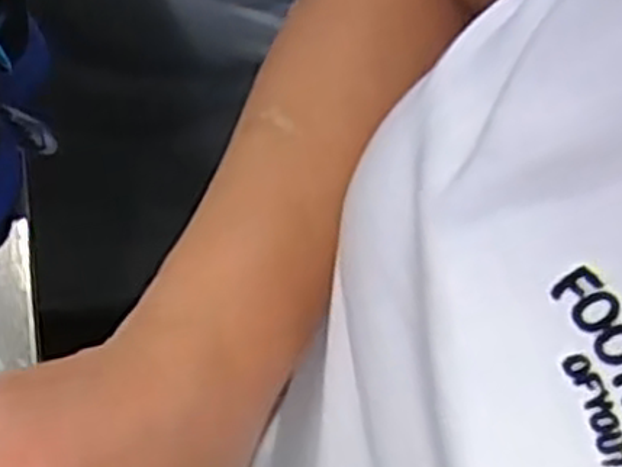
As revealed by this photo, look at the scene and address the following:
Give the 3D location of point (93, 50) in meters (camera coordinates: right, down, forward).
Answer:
(-0.236, -0.201, 1.017)

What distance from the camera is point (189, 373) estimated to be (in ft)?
0.94

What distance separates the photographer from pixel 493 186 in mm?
219

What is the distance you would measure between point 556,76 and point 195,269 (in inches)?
5.39

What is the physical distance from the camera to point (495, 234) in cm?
21.9

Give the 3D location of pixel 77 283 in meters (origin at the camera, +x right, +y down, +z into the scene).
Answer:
(-0.283, 0.062, 1.140)

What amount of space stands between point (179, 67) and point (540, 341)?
920 millimetres

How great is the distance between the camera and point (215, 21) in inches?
40.32

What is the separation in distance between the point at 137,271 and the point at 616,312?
39.43 inches

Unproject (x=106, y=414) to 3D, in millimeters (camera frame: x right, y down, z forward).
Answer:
(-58, 51, 268)

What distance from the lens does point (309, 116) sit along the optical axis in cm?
32.9

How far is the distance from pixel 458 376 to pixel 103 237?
0.96 m

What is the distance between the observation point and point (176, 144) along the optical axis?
44.68 inches

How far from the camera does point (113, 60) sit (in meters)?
1.04

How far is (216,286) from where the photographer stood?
0.998 feet

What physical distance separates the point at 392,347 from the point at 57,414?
0.307 feet

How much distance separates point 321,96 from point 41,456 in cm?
15.2

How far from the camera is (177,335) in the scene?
29.5 centimetres
